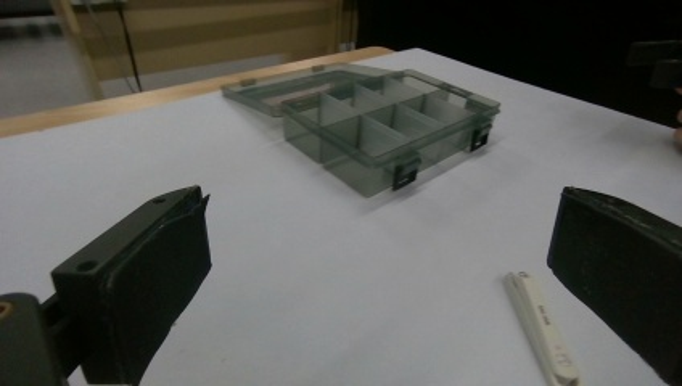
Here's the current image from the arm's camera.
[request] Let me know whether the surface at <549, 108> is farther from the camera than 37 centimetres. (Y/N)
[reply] Y
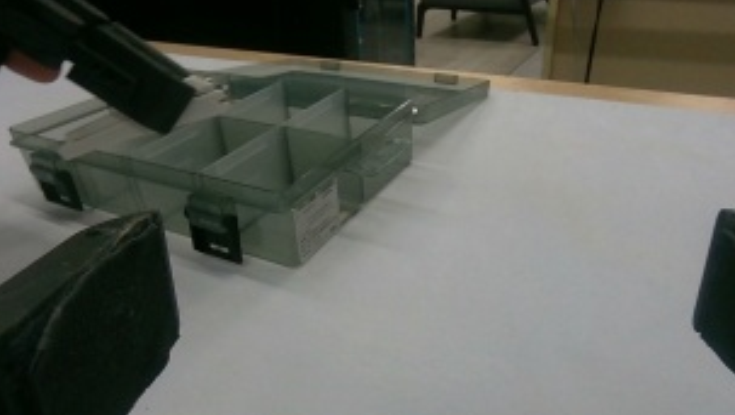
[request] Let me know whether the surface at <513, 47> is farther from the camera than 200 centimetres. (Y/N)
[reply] Y
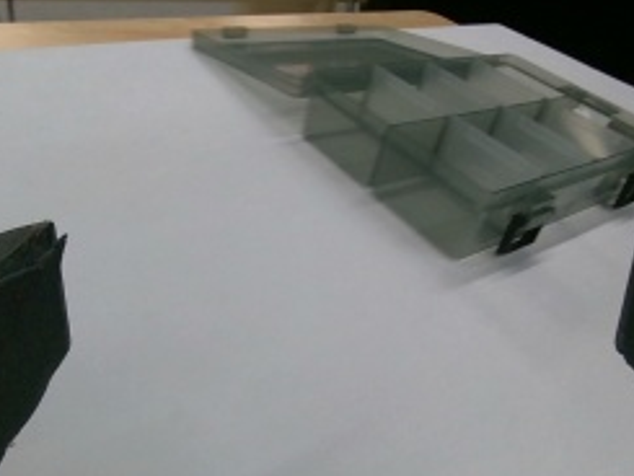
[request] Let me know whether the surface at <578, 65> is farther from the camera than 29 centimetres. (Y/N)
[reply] Y
